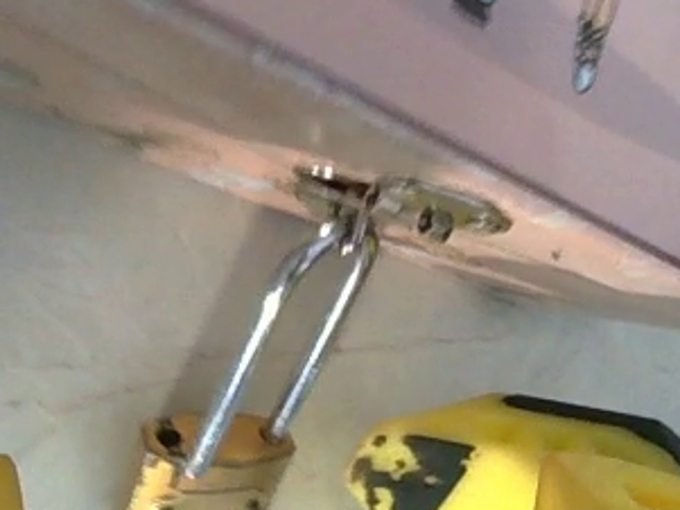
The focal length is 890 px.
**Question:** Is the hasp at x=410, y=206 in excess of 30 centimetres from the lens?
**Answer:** No.

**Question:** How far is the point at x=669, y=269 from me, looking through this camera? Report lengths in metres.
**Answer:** 0.141 metres, roughly.

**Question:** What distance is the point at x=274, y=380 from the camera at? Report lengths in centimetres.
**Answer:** The camera is 20.0 centimetres from the point at x=274, y=380.

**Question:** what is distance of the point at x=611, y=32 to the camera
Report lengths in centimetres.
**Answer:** 12.8 centimetres.

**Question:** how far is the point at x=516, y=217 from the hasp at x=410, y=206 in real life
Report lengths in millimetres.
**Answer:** My estimate is 15 millimetres.

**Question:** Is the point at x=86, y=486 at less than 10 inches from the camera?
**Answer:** Yes.

